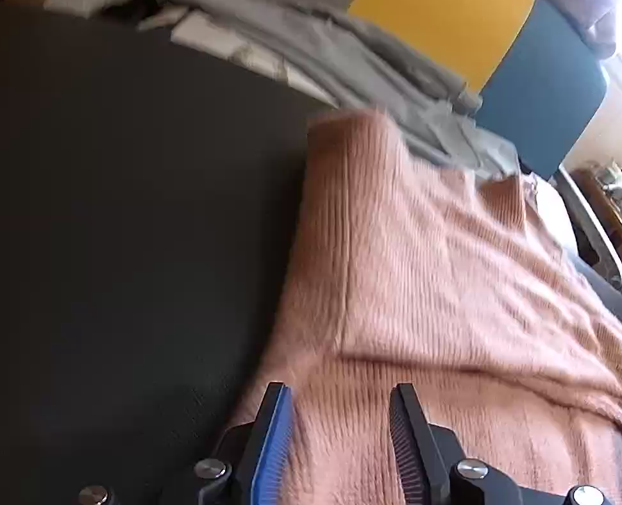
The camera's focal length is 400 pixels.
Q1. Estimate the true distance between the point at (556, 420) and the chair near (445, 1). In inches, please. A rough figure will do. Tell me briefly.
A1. Around 34 in, point to point.

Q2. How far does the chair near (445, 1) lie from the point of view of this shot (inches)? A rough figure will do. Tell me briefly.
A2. It's about 29 in away.

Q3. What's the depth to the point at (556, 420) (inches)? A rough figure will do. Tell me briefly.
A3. 9 in.

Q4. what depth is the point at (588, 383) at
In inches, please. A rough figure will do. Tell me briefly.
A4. 9 in.

